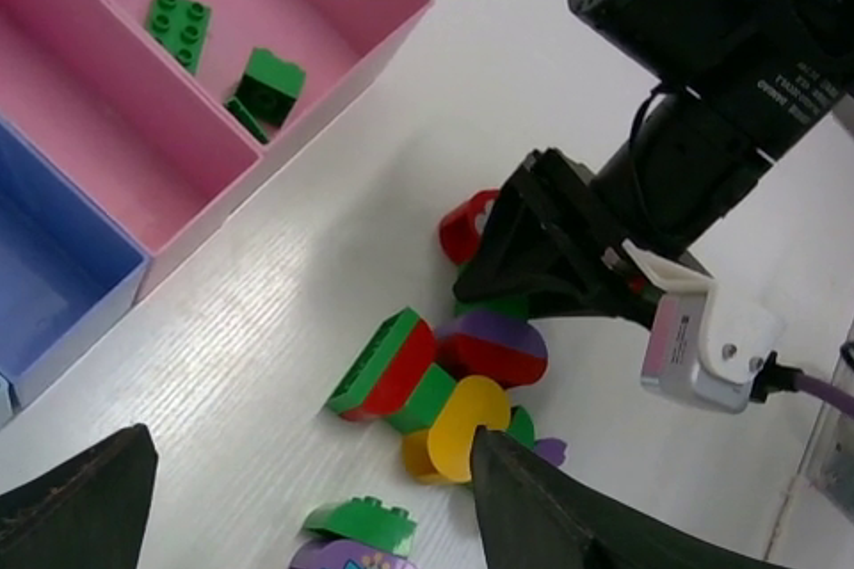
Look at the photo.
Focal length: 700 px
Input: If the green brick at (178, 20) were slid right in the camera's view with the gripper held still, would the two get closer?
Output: yes
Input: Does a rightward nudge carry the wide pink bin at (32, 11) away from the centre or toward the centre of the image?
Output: toward the centre
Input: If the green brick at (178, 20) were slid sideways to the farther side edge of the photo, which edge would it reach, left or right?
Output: right
